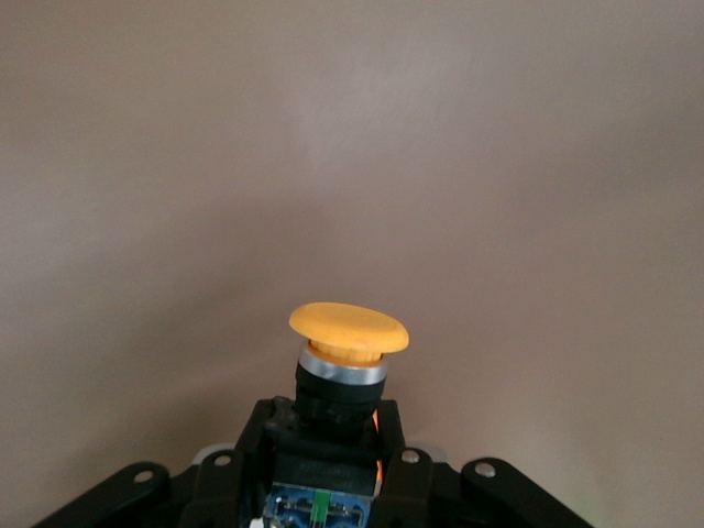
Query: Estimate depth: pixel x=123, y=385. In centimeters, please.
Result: Approximately 48.0 cm.
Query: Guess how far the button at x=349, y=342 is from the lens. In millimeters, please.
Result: 130 mm or so.
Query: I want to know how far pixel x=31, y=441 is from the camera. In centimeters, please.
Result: It's 48.4 cm away.
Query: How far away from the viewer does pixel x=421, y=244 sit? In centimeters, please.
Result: About 48.0 cm from the camera.
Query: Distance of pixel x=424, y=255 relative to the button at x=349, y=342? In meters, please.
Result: It's about 0.364 m.
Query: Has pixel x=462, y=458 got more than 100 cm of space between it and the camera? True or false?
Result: False
